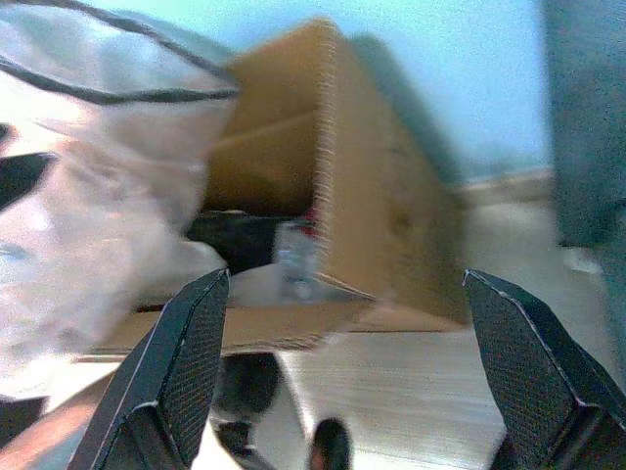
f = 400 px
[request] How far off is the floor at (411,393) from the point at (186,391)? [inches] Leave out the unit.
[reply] 24.6
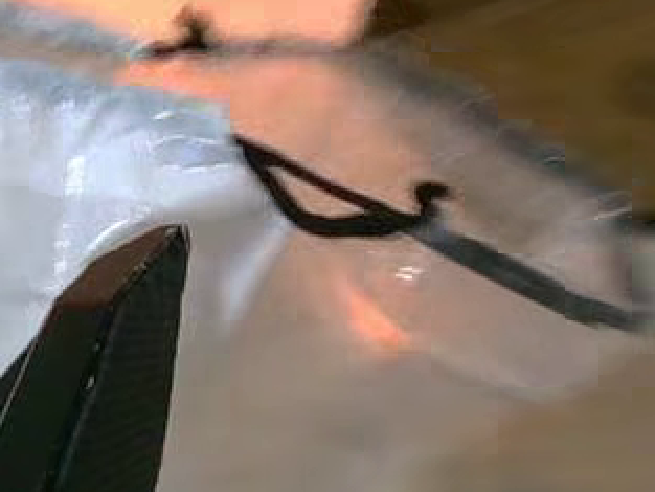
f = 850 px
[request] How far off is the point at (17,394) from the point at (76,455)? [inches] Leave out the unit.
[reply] 0.3
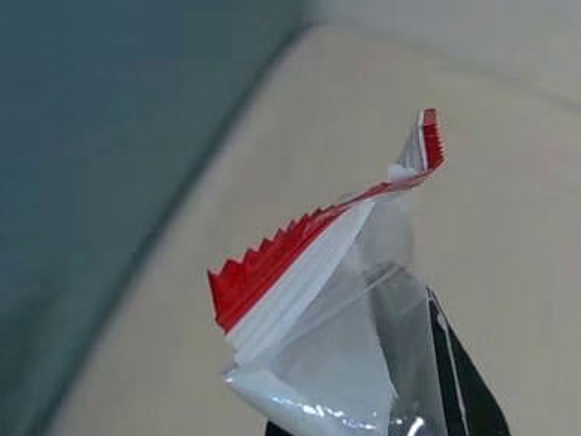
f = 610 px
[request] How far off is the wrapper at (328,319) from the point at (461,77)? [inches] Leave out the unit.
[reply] 35.9
